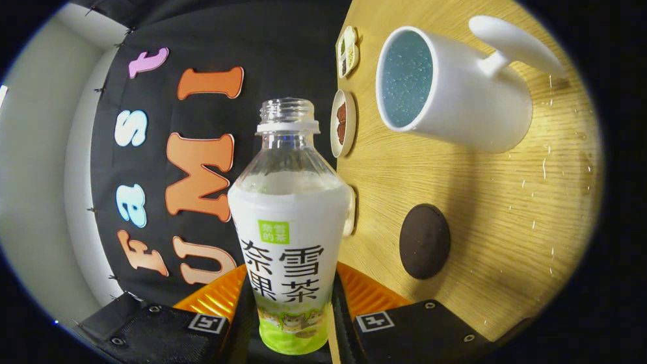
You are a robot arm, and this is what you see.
(1) From where the camera is, is the dark round coaster at pixel 424,240 the more distant one compared to the juice bottle at pixel 290,225? Format: JSON
Solution: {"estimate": true}
(2) how much further is the surface at 168,97 than the surface at 246,224 from the cam
Measure in mm. Format: JSON
Solution: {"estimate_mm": 547}
(3) How far away does the surface at 290,247 sit from the point where this was shot in mm? Format: JSON
Solution: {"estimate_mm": 84}
